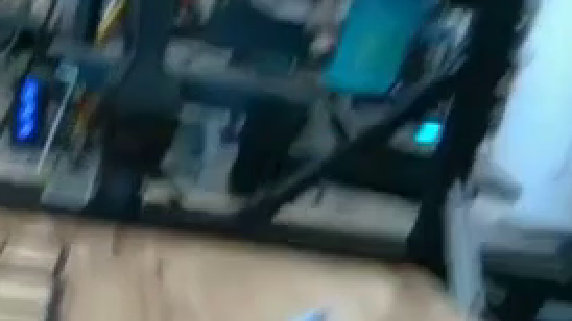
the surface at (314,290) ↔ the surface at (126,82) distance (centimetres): 29.6
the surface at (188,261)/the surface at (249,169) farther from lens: surface at (249,169)
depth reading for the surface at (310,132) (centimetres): 127.2
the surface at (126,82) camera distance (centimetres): 70.3
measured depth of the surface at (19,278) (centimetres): 57.7
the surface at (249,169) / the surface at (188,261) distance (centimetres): 54.0
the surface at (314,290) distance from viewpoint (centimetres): 72.5
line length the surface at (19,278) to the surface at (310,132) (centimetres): 76.4
